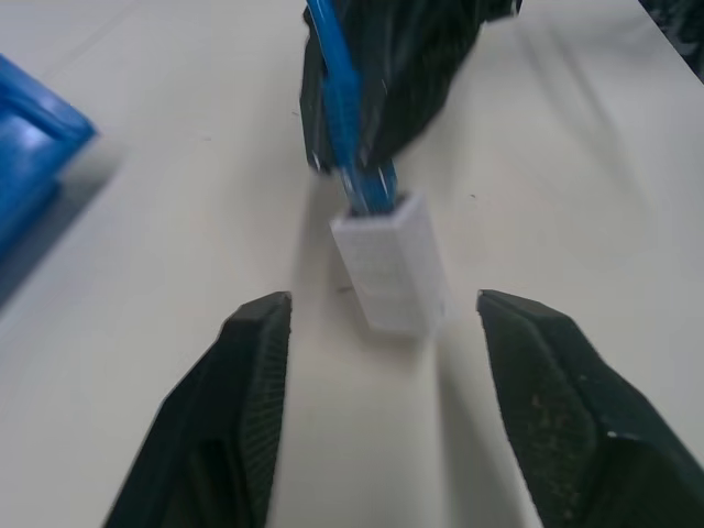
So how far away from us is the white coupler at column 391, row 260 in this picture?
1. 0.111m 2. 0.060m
1.
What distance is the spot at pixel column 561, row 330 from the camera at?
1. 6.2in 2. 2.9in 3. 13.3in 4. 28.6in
2.
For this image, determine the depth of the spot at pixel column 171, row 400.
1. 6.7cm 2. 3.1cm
1.
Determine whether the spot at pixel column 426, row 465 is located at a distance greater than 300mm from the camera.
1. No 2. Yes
1.
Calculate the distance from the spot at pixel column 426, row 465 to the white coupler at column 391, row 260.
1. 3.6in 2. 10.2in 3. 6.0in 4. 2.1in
4.
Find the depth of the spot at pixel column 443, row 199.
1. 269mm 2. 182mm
2.
